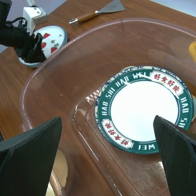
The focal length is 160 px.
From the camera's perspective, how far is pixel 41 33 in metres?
0.69

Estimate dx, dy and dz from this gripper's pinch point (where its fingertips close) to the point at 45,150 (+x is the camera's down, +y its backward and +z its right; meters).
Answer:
(0.017, 0.036, -0.045)

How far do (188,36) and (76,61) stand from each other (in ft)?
0.81

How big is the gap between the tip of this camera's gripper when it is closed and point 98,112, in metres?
0.22

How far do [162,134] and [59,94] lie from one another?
337 millimetres

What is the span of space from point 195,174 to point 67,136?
39.6 cm

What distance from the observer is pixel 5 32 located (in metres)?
0.44

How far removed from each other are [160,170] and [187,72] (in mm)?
213

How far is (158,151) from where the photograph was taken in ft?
0.94

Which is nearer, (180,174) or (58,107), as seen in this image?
(180,174)

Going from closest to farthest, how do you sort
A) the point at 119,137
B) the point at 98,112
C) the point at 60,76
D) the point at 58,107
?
1. the point at 119,137
2. the point at 98,112
3. the point at 60,76
4. the point at 58,107

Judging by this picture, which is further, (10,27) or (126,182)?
(10,27)

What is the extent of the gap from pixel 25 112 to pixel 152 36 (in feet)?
0.98

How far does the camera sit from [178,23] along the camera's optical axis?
48.9 cm

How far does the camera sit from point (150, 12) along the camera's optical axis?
55.6cm

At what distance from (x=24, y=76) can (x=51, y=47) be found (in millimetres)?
151

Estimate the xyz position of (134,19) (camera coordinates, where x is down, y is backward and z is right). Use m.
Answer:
(-0.164, -0.330, 0.077)

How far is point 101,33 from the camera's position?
36.3 cm

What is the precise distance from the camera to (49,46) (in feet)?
2.08

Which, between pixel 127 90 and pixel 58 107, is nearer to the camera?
pixel 127 90

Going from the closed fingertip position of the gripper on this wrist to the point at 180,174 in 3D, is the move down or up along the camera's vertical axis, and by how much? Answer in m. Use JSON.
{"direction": "down", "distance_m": 0.025}

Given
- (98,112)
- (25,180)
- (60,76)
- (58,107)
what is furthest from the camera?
(58,107)

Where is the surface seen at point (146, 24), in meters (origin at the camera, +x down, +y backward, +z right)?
(-0.148, -0.317, 0.098)

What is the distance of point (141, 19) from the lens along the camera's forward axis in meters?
0.32

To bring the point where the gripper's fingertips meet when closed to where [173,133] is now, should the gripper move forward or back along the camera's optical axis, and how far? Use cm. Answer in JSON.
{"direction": "back", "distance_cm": 4.9}

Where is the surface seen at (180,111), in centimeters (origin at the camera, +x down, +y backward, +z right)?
(2.7, -31.7, 17.0)

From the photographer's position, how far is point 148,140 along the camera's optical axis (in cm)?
31.3
